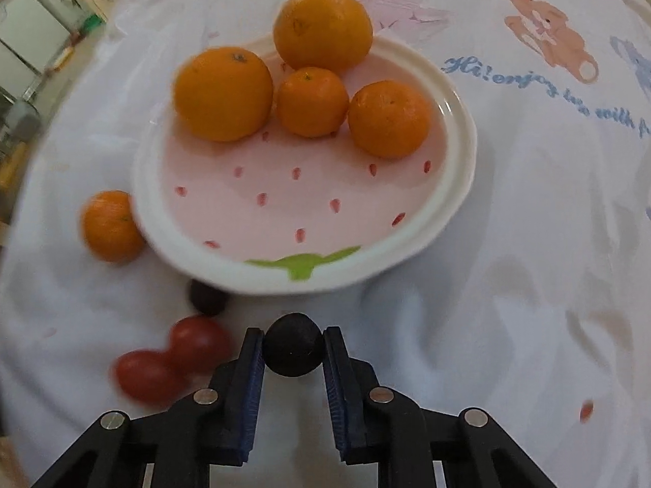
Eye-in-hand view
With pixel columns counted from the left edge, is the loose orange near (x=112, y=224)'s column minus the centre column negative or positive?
Negative
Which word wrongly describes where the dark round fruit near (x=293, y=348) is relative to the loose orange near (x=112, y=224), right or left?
Left
